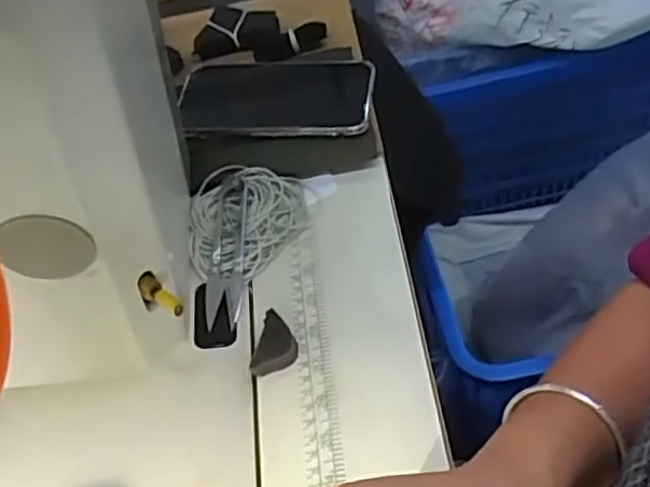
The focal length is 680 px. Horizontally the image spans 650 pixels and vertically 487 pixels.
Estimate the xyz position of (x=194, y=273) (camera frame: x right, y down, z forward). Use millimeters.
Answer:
(-95, 22, 499)

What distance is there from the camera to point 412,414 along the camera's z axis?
16.10 inches

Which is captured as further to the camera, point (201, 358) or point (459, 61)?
point (459, 61)

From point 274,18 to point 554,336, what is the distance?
1.276 feet

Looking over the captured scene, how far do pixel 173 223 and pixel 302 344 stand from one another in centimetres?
15.1

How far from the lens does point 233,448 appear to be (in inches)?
16.15

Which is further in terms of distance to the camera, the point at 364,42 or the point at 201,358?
the point at 364,42

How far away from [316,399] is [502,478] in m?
0.163

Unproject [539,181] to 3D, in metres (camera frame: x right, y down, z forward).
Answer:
(0.323, -0.093, 1.020)

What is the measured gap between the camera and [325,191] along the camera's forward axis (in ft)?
1.734

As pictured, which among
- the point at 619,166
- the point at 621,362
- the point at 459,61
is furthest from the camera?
the point at 459,61

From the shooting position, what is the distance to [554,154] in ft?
3.205

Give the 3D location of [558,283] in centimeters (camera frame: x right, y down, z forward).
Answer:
(22.6, 3.9, 65.4)

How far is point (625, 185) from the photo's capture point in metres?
0.792

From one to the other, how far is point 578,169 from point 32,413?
0.839 m

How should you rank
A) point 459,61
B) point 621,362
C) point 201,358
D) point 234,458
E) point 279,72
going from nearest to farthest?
point 621,362 < point 234,458 < point 201,358 < point 279,72 < point 459,61

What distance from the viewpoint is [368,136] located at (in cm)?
53.6

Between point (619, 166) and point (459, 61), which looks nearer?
point (619, 166)

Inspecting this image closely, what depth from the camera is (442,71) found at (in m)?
0.904

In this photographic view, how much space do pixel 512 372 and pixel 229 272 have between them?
28.5cm

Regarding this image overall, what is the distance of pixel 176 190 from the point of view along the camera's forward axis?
53.2 centimetres

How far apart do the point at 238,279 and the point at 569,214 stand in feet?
1.594

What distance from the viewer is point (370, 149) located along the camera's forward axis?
0.534 meters
